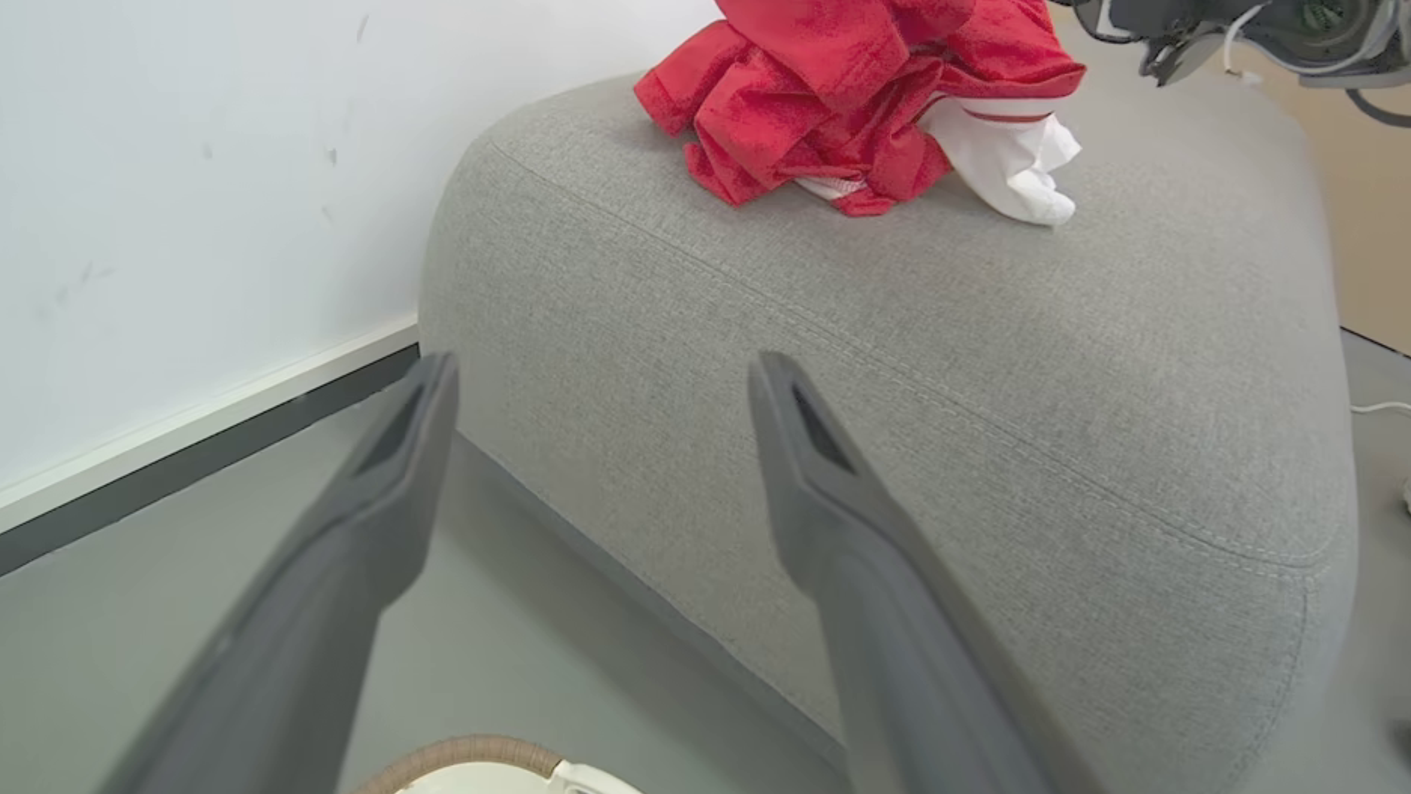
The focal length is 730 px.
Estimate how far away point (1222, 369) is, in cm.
34.6
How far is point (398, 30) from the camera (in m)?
0.54
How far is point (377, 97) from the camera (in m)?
0.56
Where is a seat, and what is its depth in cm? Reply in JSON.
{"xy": [990, 378], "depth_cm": 33.8}
